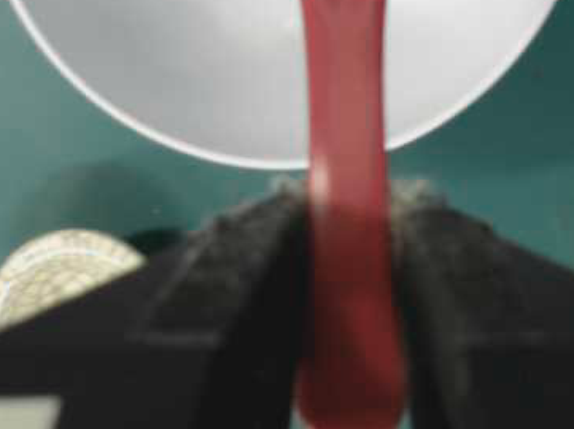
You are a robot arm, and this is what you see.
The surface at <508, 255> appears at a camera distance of 0.11 m.
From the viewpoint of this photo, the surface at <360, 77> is 0.16 m away.
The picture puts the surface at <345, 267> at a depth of 0.15 m.
